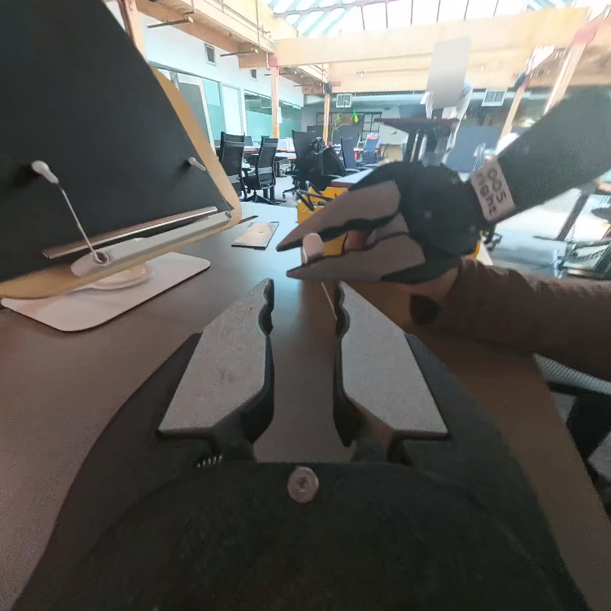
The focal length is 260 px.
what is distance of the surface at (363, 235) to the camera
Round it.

22 centimeters

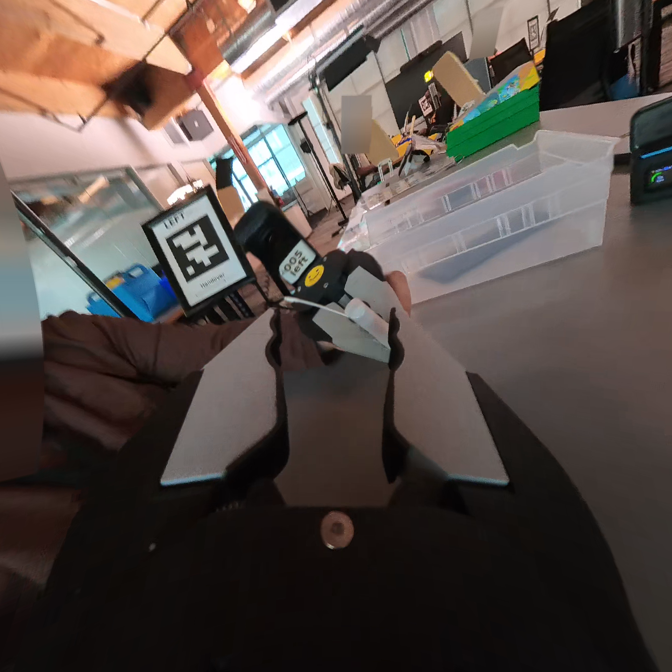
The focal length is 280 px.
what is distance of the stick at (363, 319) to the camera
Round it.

16 centimeters

